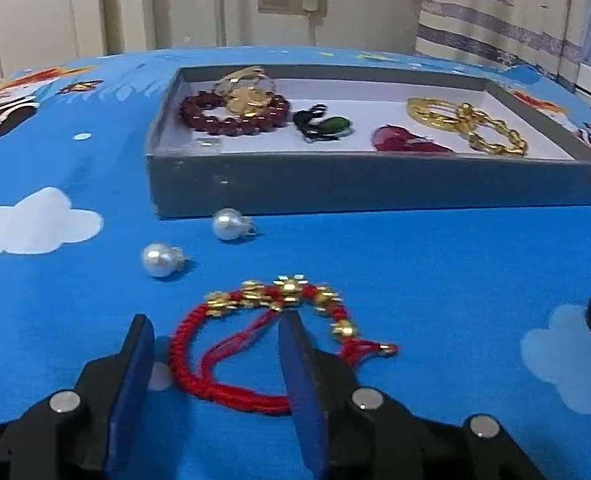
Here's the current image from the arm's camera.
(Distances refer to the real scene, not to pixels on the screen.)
Quick check: how far is point (307,178) from point (399,339)? -> Roughly 0.081 m in a straight line.
Quick check: how far is point (478,168) from point (530,244)? -> Roughly 0.049 m in a straight line.
Quick check: how far is point (490,116) from point (208,227)? -> Roughly 0.299 m in a straight line.
How far into the scene is point (307,178), counting from the camera? -> Maybe 0.177 m.
Find the difference in distance from the camera, point (478,168) versus point (432,332). -> Roughly 0.049 m farther from the camera.
